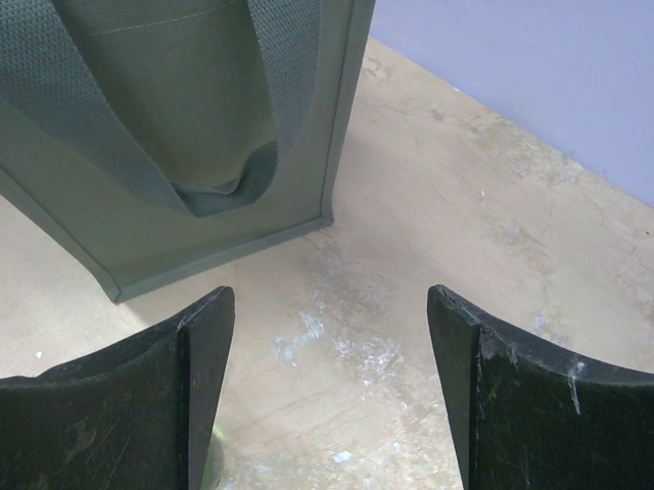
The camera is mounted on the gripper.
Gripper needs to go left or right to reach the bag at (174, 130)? Left
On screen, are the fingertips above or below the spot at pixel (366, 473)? Above
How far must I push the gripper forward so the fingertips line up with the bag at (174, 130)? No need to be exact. Around 0.13 meters
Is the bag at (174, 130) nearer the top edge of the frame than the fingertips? Yes
